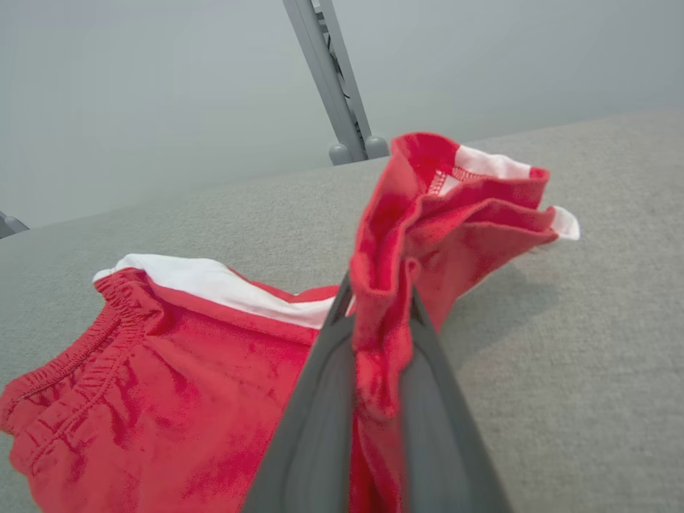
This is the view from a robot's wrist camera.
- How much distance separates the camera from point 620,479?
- 4.6 inches, roughly.
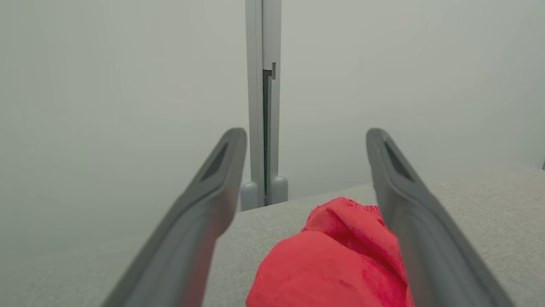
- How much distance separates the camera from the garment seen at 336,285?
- 8.3 inches, roughly.
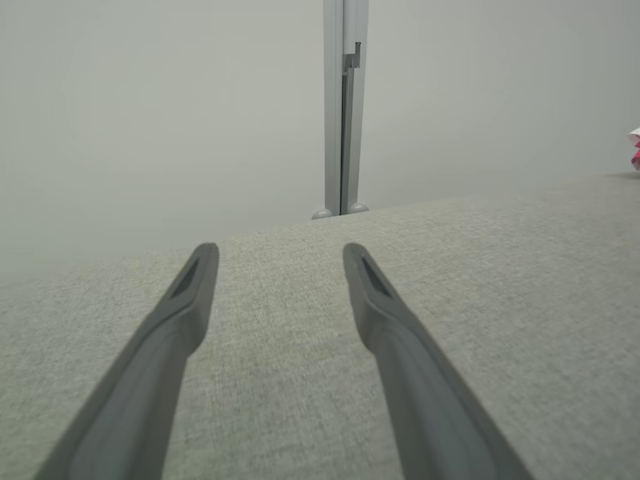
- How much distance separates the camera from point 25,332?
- 5.9 inches, roughly.
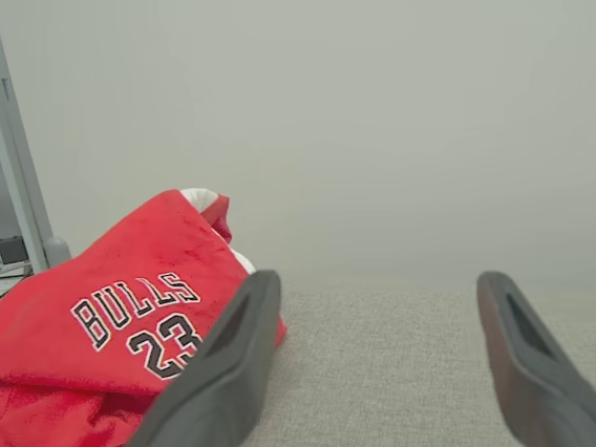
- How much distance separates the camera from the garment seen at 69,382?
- 9.8 inches, roughly.
